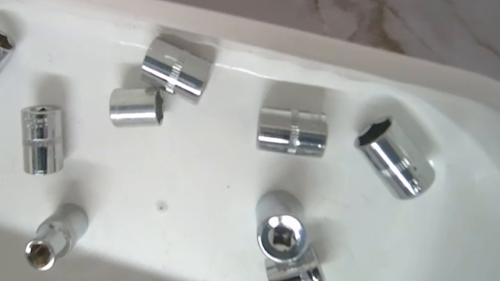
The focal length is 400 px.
How wide do my fingers need to spread to hold the long chrome socket located at 403,168? Reply in plain English.
Answer: About 1.6 centimeters across.
